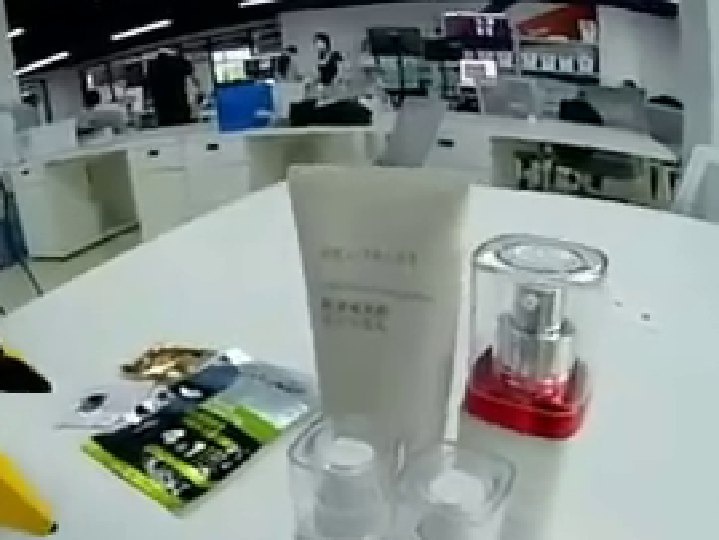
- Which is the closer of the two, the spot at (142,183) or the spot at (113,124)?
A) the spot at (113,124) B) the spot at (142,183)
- B
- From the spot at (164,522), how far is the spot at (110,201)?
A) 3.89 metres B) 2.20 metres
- A
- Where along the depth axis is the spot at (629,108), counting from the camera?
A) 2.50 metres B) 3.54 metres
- B
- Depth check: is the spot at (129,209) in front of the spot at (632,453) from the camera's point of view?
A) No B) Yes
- A
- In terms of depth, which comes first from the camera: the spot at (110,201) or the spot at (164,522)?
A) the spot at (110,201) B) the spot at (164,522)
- B
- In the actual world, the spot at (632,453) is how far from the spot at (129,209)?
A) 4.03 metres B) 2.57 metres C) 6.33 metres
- A
